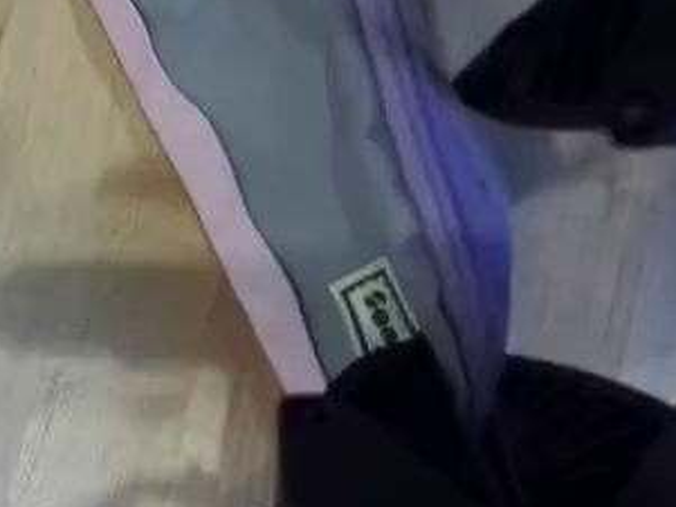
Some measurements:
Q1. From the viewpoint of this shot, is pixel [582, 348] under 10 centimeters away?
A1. no

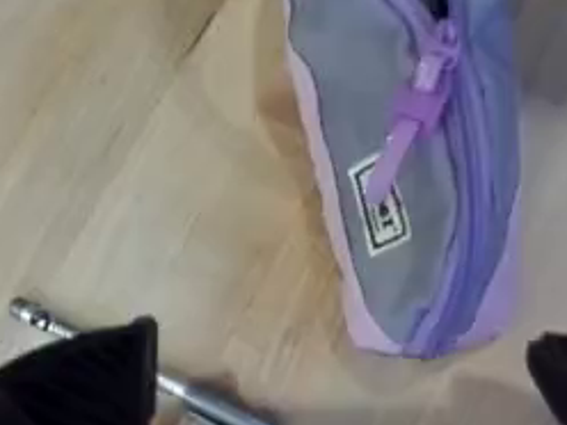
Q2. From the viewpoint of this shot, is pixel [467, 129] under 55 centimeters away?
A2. yes

